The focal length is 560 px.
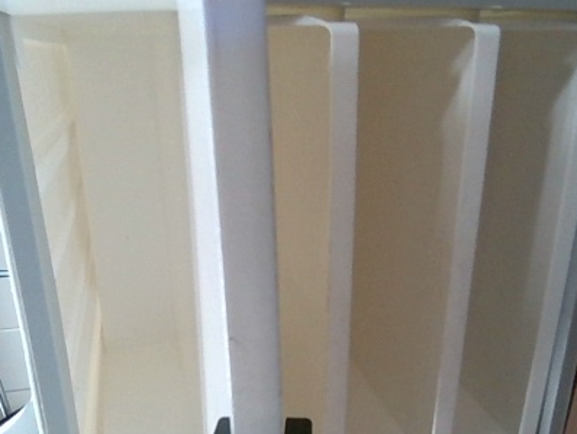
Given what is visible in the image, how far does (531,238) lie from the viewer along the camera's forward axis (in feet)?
1.02

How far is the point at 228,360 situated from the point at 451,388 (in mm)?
209

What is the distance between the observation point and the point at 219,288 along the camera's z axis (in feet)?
0.40

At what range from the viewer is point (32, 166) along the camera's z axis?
0.22m

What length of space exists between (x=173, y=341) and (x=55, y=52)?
0.800 feet

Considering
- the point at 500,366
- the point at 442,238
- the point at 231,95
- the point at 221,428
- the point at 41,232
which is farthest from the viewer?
the point at 500,366

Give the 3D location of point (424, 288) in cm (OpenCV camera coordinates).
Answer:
(7.2, 3.8, 29.6)

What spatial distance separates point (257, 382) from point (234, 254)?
0.03 meters

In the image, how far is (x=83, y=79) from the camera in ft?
1.21

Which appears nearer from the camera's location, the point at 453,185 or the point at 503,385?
the point at 453,185

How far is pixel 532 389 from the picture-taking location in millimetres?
323

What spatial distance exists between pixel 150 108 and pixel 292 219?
6.81 inches

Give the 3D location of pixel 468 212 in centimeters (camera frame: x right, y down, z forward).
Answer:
(8.7, -0.2, 27.1)

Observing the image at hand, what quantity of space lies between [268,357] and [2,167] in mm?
142

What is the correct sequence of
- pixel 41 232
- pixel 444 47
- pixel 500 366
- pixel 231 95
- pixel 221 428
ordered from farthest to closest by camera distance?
pixel 500 366 > pixel 444 47 > pixel 41 232 > pixel 221 428 > pixel 231 95

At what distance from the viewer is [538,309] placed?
315mm

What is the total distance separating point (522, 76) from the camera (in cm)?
27.3

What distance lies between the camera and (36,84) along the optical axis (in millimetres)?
245

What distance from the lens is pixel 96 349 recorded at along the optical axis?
372 mm

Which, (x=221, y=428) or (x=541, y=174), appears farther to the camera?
(x=541, y=174)

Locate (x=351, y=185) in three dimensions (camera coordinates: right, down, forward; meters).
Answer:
(0.027, -0.013, 0.243)

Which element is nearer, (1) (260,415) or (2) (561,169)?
(1) (260,415)

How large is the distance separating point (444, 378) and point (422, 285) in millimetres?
51
